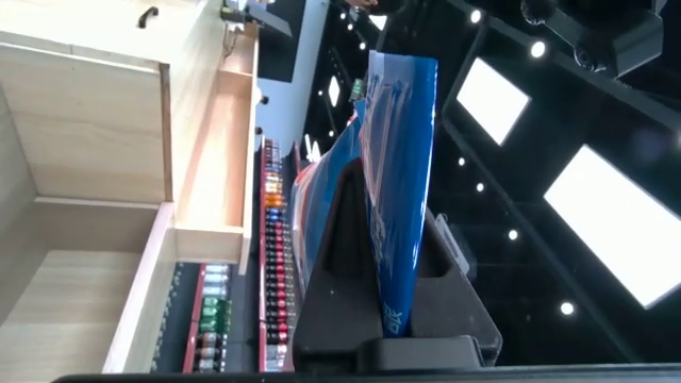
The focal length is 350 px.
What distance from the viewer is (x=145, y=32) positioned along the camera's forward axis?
0.639 m

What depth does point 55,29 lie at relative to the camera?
57.5 centimetres

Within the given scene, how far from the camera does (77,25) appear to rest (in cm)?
60.6

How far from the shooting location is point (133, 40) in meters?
0.598

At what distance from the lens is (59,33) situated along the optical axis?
0.570 m

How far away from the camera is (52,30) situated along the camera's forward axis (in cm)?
57.1
